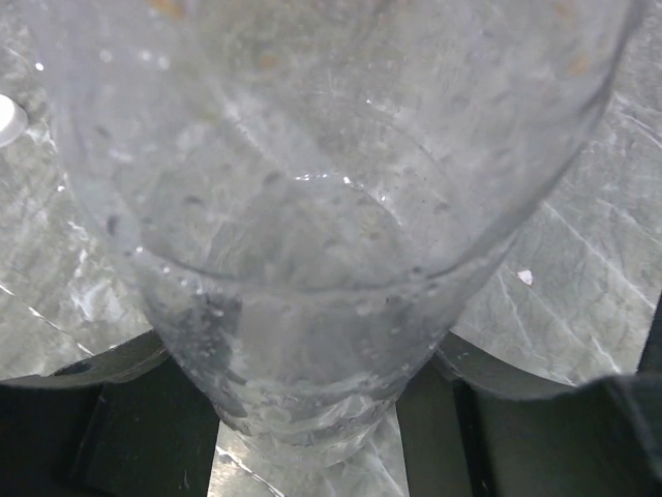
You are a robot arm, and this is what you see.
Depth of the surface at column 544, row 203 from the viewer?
approx. 26.1 cm
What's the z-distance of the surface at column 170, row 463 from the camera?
approx. 9.0 cm
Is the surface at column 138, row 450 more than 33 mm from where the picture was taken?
yes
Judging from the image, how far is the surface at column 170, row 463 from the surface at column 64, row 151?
approx. 26.7 cm
